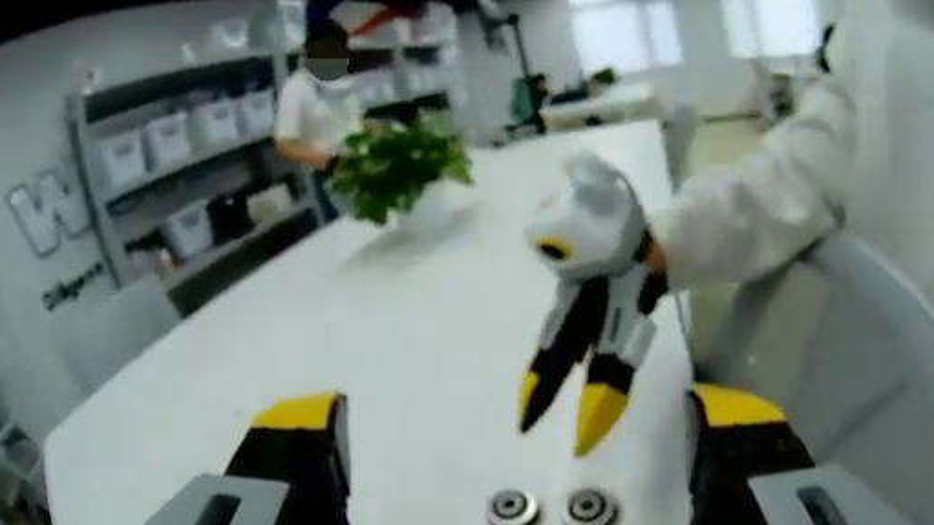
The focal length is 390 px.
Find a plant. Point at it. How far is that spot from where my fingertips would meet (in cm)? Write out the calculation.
Where the fingertips would meet: pixel (517, 397), depth ≈ 11.6 cm
Plant: pixel (390, 163), depth ≈ 85.5 cm
Ahead = object depth − fingertip depth = 85.5 − 11.6 = 73.9 cm
Right of the fingertips ≈ -26.9 cm
Down from the fingertips ≈ -17.6 cm
Total distance = √(ahead² + right² + down²) = √(73.9² + (-26.9)² + (-17.6)²) = 80.6 cm
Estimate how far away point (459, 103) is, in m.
4.524
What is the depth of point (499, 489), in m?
0.284
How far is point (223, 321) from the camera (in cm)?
74.3
